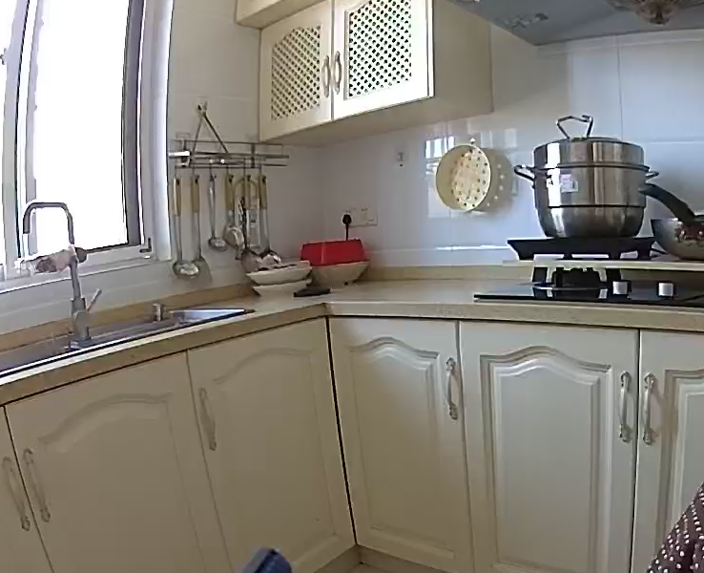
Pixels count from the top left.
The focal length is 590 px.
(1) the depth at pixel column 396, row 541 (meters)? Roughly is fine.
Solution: Seen from the camera, pixel column 396, row 541 lies at a depth of 1.5 metres.
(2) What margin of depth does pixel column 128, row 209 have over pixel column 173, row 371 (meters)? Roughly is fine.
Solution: The distance from the camera to pixel column 128, row 209 minus the distance to pixel column 173, row 371 comes out to 0.6 metres.
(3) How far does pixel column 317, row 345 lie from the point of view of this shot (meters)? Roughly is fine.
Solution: The distance between the lens and pixel column 317, row 345 is 1.5 metres.
